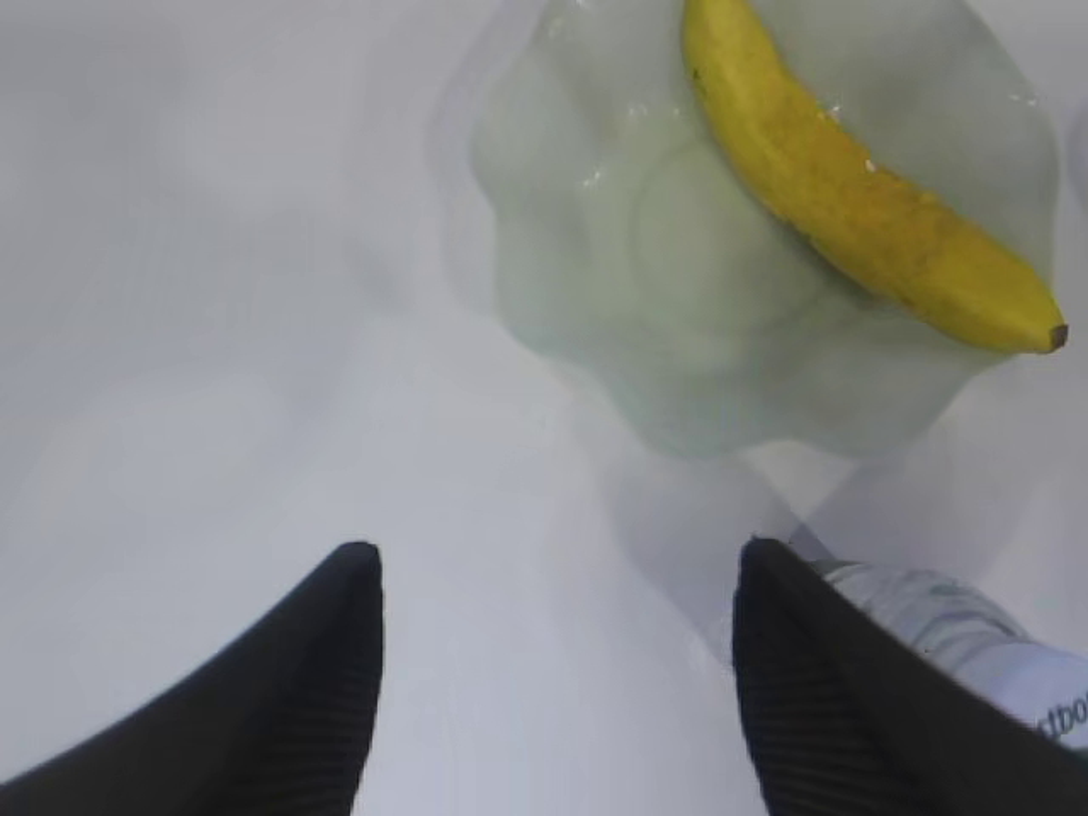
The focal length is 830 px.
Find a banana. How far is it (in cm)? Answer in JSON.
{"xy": [886, 230], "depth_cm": 31.7}
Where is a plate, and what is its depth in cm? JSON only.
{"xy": [643, 272], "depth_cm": 35.8}
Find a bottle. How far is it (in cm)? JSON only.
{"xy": [1007, 653], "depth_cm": 17.3}
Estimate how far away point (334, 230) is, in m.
0.369
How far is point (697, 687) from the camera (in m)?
0.333
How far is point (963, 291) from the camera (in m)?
0.299
